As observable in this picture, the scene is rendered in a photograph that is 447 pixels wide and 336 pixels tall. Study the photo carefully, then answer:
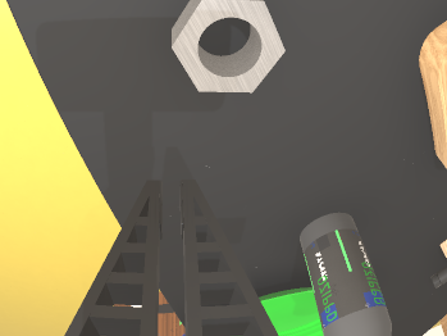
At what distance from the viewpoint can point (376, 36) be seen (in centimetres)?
14.4

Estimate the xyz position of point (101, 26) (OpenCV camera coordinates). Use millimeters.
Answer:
(-50, -60, 124)

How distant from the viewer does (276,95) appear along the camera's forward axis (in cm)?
16.0

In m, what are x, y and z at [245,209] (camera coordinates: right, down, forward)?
(0.015, 0.027, 0.218)

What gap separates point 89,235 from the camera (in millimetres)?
1289

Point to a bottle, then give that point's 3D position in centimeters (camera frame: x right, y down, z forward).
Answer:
(348, 304), at (8.0, 8.4, 18.6)

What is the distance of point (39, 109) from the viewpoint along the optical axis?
2.800 ft

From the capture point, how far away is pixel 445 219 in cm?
27.9

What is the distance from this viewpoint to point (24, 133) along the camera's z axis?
0.905 m

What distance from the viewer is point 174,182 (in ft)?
0.635

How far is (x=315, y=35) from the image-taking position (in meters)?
0.140

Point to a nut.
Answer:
[239, 63]
